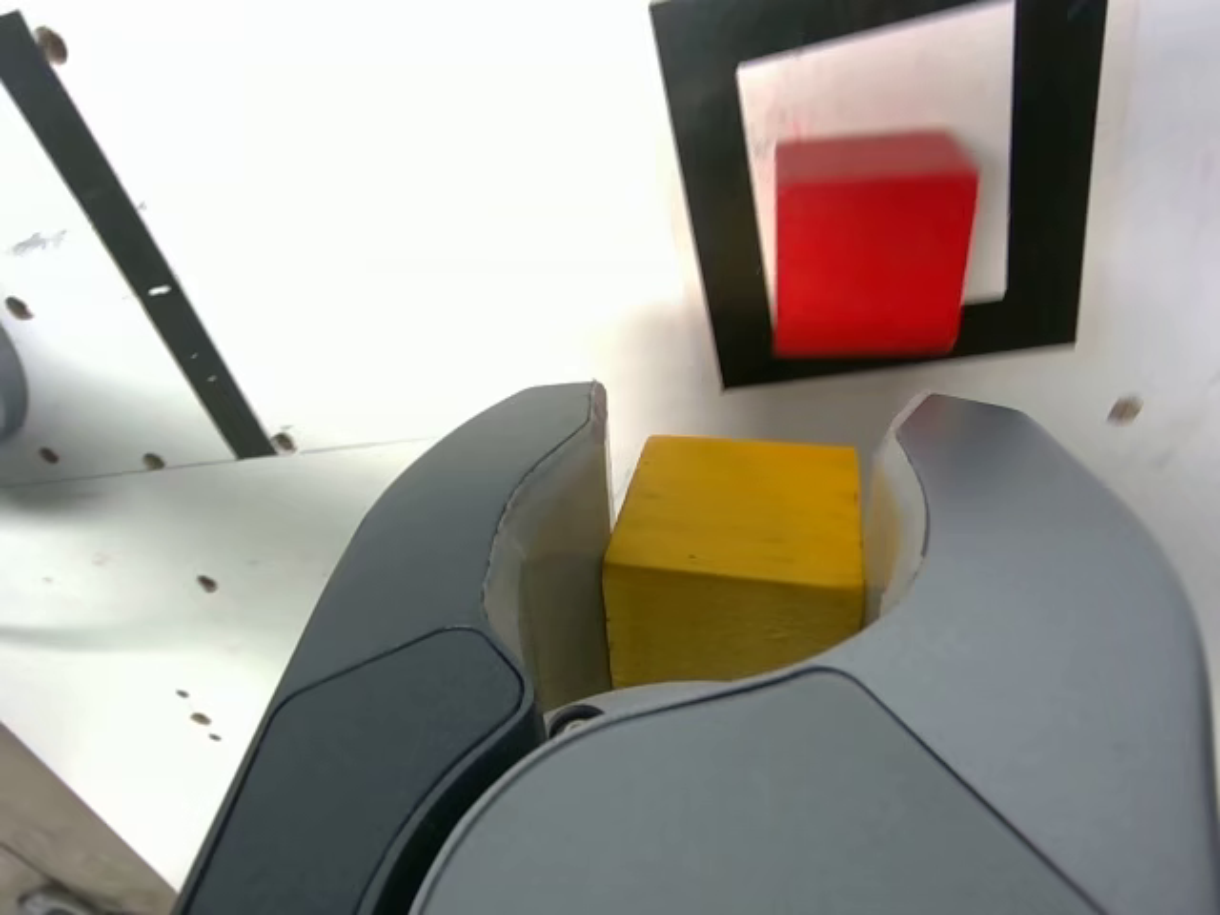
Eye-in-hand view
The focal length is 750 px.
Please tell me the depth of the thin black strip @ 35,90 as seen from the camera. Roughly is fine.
~9 inches

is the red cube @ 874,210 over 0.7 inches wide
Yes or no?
Yes

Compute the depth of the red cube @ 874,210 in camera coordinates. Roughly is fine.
~6 inches

